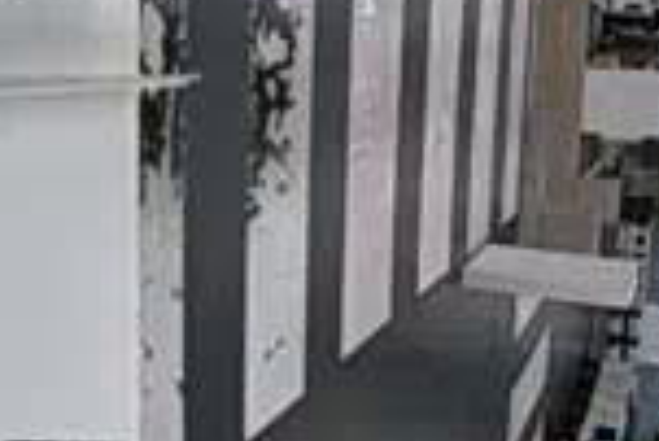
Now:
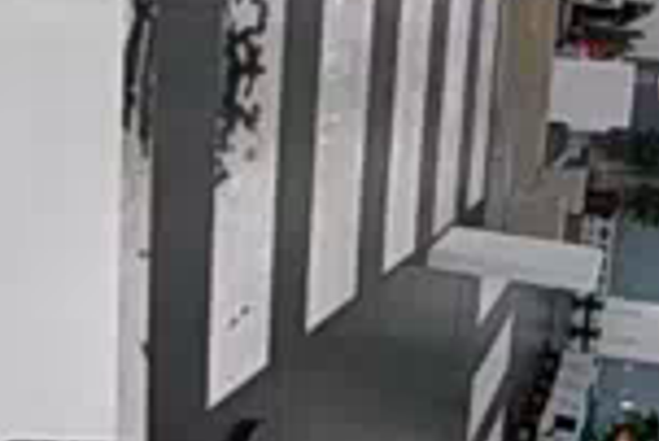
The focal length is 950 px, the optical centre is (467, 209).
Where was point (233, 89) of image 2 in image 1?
[263, 124]
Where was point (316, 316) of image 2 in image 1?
[351, 345]
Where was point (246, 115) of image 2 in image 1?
[276, 149]
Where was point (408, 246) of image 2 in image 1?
[442, 265]
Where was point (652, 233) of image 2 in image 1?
out of view
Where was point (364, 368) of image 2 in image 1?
[400, 391]
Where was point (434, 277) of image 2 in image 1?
[469, 296]
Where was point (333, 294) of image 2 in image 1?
[368, 321]
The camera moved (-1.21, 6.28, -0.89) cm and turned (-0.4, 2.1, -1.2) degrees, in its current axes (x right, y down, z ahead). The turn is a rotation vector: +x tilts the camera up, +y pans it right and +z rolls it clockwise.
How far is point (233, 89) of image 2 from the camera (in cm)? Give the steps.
Match in image 1: (263, 124)
Lens distortion: small
Corrected for the turn = (263, 124) rotated by (0.4, -2.1, 1.2) degrees = (228, 112)
Disparity in y = 112 - 89 = 23 px
Pixels from centre = 112 - 209 = -97 px
Depth = (focal length * move down - pixels from centre * move ahead) / disparity = (950 * 6.28 - (-97) * (-0.89)) / 23 = (5966 - 86.33) / 23 = 5879.67 / 23 = 255.6 cm
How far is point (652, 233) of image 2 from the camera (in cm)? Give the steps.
Match in image 1: out of view, so can't triangulate
Depth by eye: about 1361.4 cm
